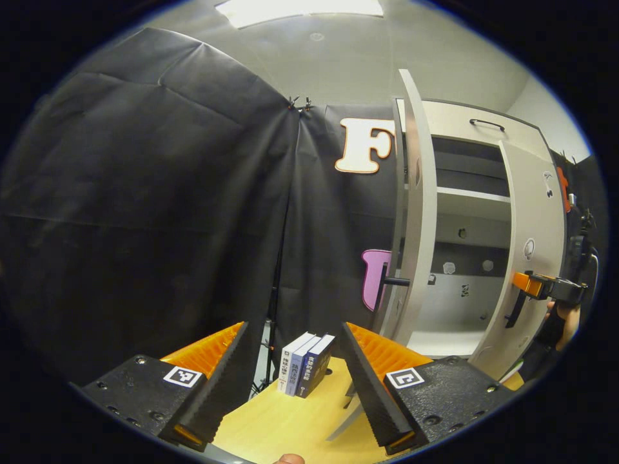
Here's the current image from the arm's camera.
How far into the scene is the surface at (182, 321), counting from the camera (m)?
0.393 m
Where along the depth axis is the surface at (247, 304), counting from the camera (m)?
0.625 m
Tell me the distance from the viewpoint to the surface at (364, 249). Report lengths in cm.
75.1 cm
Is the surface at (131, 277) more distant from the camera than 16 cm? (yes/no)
Yes
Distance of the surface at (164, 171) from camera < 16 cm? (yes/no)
No
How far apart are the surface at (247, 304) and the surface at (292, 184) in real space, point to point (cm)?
52.8 cm
